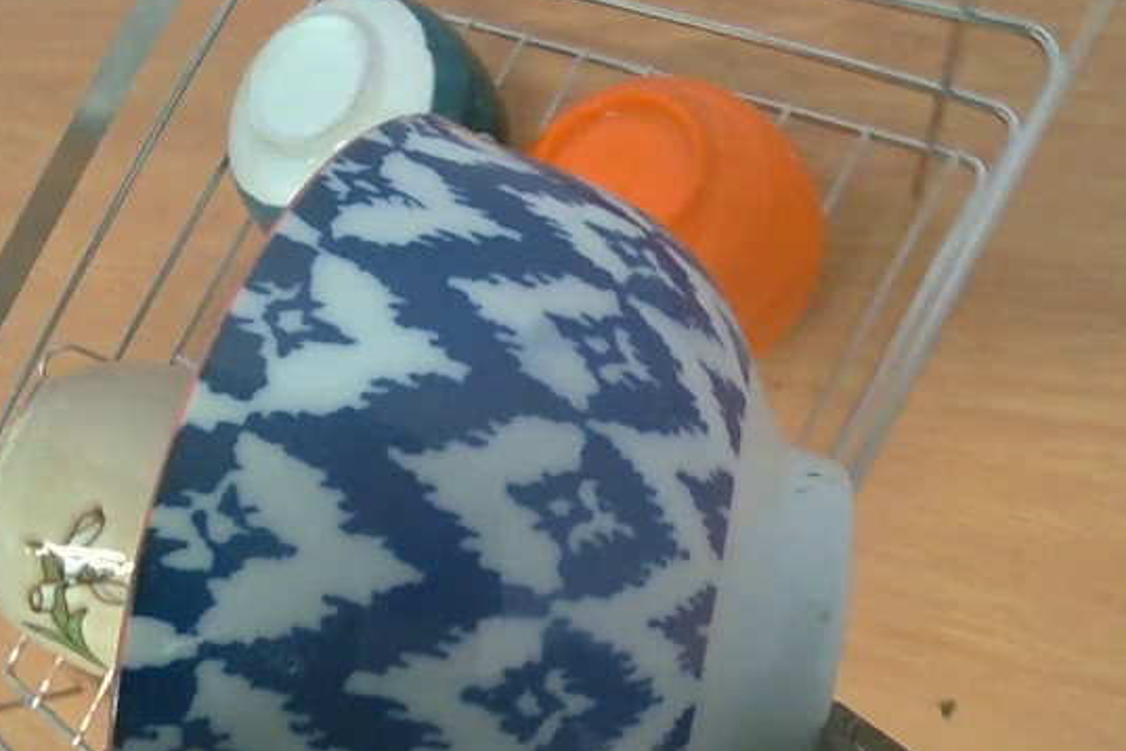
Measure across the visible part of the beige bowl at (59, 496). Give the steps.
Real size ≈ 9.5 cm
Opposite edges: (24, 634), (100, 363)
Apparent size = √((100 − 24)² + (634 − 363)²) = 281 px
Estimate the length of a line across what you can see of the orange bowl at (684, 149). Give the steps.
Real size ≈ 9.4 cm
Opposite edges: (602, 93), (817, 283)
Apparent size = √((817 − 602)² + (283 − 93)²) = 287 px
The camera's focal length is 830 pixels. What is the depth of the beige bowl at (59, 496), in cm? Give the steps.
Distance from the camera = focal length × real size ÷ apparent size = 830 × 9.5 ÷ 281 = 28.1 cm
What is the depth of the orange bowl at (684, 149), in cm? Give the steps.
Distance from the camera = focal length × real size ÷ apparent size = 830 × 9.4 ÷ 287 = 27.2 cm
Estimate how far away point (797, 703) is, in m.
0.083
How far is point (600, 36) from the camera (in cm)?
36.0
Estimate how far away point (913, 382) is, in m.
0.284
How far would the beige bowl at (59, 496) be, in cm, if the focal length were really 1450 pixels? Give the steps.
Distance from the camera = focal length × real size ÷ apparent size = 1450 × 9.5 ÷ 281 = 49.0 cm
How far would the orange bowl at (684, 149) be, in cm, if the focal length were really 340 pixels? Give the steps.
Distance from the camera = focal length × real size ÷ apparent size = 340 × 9.4 ÷ 287 = 11.1 cm
